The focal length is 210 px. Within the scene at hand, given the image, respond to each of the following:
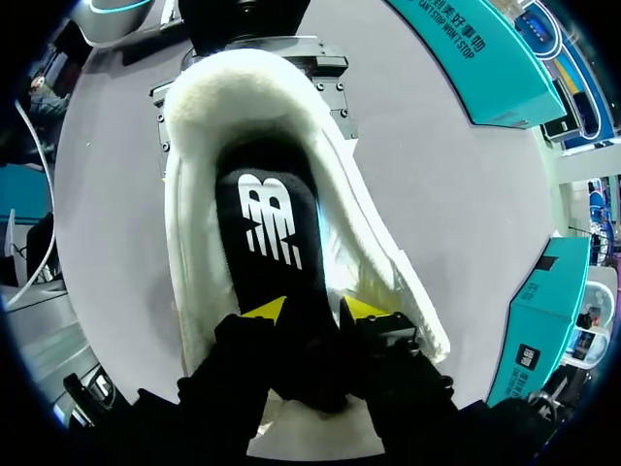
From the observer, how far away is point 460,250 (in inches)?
7.28

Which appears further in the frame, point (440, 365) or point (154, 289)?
point (440, 365)

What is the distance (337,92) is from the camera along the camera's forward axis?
119 mm

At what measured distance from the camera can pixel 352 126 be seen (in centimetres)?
12.3

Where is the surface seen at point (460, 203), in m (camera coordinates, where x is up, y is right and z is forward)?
(0.023, 0.161, 0.186)

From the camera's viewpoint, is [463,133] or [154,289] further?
[463,133]

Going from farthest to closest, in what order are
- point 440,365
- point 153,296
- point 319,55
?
point 440,365 → point 153,296 → point 319,55

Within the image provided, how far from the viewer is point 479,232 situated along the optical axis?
0.19 meters

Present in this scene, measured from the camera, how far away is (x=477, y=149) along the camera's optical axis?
0.645 ft

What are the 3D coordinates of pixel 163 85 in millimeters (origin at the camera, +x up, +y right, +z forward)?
(88, -97, 82)

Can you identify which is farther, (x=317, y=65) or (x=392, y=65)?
(x=392, y=65)

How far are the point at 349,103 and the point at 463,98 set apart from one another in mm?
186

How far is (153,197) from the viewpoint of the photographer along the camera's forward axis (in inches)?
5.47

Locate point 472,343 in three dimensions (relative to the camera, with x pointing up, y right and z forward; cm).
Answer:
(-16.9, 22.3, 19.0)

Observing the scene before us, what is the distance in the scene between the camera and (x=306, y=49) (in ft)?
0.31

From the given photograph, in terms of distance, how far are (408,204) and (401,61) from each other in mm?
190

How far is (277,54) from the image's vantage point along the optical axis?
0.09 meters

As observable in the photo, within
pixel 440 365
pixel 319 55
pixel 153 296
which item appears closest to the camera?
pixel 319 55

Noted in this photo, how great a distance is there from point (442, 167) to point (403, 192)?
6.5cm

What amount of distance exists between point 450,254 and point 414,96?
0.594ft

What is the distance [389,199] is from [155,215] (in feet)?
0.68

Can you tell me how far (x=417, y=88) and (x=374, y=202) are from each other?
16.1cm

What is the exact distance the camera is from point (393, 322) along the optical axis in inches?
2.91
